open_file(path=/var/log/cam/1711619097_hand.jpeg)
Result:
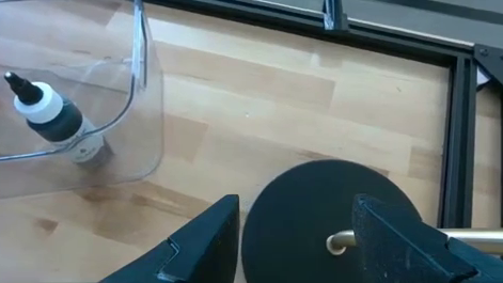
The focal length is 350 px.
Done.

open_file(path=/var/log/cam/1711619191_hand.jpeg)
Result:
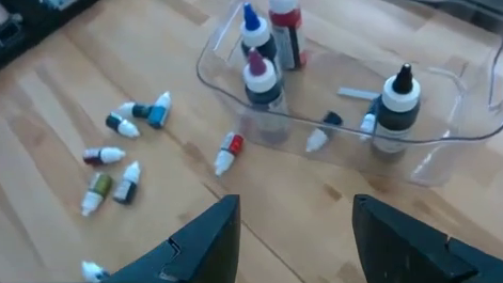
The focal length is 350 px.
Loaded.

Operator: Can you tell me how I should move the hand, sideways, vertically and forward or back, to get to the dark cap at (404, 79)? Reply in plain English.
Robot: 3.5 inches to the right, 0.7 inches up and 6.7 inches forward in the gripper frame.
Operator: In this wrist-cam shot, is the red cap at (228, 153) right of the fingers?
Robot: no
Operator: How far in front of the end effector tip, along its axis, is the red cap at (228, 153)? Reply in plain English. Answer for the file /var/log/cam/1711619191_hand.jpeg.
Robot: About 10.0 inches, forward only.
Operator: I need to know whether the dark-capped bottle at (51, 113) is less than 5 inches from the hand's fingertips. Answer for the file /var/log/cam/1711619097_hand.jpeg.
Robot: no
